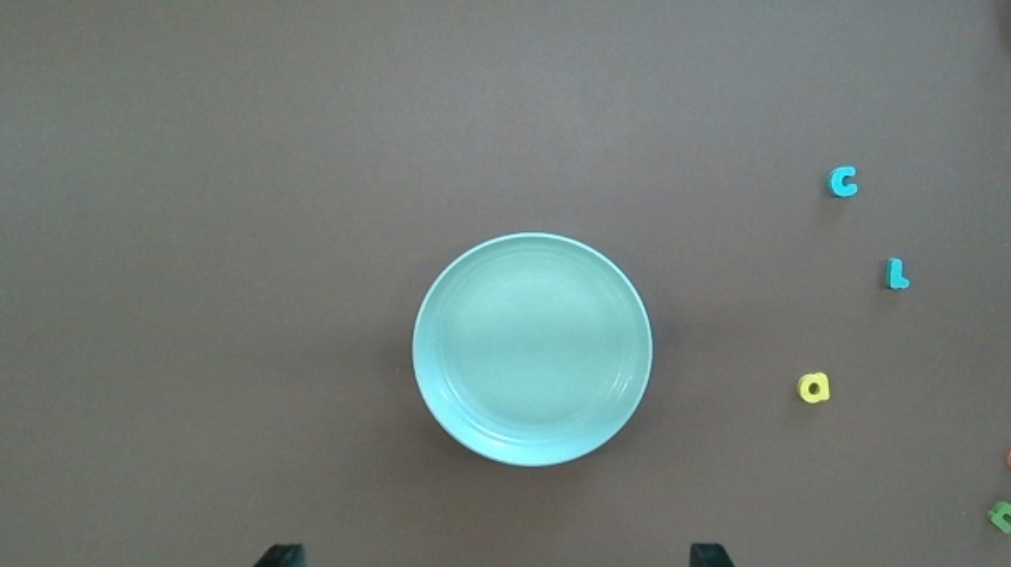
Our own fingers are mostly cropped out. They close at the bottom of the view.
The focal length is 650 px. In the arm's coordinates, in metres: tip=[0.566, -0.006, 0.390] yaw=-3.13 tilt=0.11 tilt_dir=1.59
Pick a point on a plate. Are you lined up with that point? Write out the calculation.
Plate: at (533, 330)
Where the gripper would land: (527, 297)
Error right in the picture ~ 0.004 m
Error up in the picture ~ -0.028 m
Picture right, in the arm's axes = (cos(yaw), sin(yaw)) = (cos(-3.13), sin(-3.13)) = (-1.000, -0.012)
Picture up, in the arm's axes = (-sin(yaw), cos(yaw)) = (0.012, -1.000)
Move = error right * picture right + error up * picture up = 0.004 * (-1.000, -0.012) + (-0.028) * (0.012, -1.000) = (-0.004, 0.028) m
Goal = tip + move = (0.566, -0.006) + (-0.004, 0.028) = (0.562, 0.022) m
Distance to move = sqrt((-0.004)**2 + 0.028**2) = 0.028 m
Lined up (within 0.02 m)? 0.028 >= 0.02, so no
